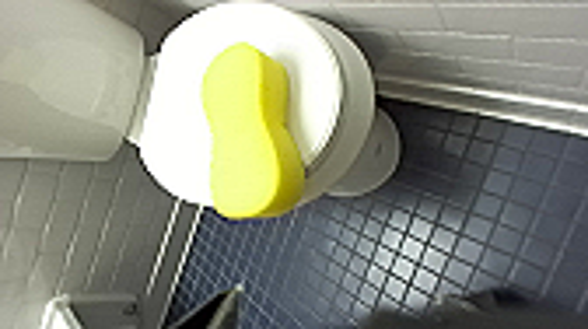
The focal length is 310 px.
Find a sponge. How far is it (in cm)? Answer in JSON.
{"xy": [253, 131], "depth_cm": 37.7}
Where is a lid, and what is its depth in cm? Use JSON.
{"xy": [176, 113], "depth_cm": 60.4}
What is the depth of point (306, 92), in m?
0.410
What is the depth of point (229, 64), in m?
0.417
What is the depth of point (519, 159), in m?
0.617
